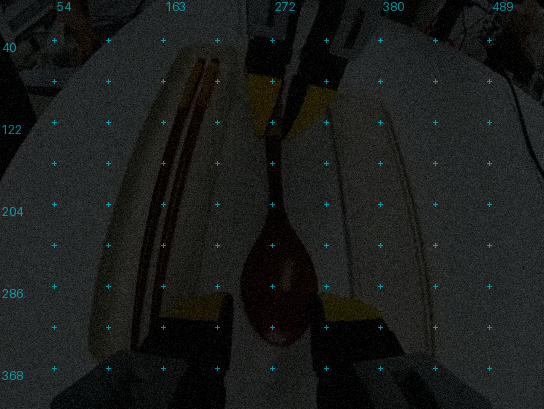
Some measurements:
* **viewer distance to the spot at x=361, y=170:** 179 mm
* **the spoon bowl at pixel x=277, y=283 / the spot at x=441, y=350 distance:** 124 mm
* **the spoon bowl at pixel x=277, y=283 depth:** 128 mm
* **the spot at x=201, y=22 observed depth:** 245 mm
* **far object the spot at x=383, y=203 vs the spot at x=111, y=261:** The spot at x=383, y=203
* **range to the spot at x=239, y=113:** 189 mm
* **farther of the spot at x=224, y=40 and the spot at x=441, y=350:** The spot at x=224, y=40
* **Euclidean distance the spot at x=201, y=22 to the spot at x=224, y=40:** 56 mm
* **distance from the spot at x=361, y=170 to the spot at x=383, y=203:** 28 mm
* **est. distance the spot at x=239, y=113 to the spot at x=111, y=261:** 135 mm
